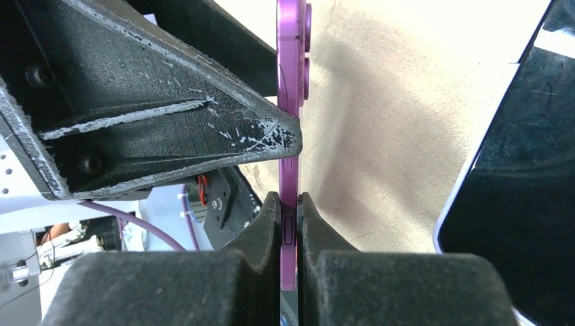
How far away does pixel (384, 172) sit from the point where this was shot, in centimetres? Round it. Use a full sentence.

The camera is separated from pixel (384, 172) by 17 centimetres.

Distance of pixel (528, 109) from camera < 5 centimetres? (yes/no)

no

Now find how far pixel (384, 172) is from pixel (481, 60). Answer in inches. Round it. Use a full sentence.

The direct distance between pixel (481, 60) and pixel (384, 172) works out to 3 inches.

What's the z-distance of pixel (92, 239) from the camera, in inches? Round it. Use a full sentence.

The camera is separated from pixel (92, 239) by 55 inches.

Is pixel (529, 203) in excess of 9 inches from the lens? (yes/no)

no

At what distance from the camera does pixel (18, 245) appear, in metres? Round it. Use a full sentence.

Measured from the camera, pixel (18, 245) is 0.90 metres away.

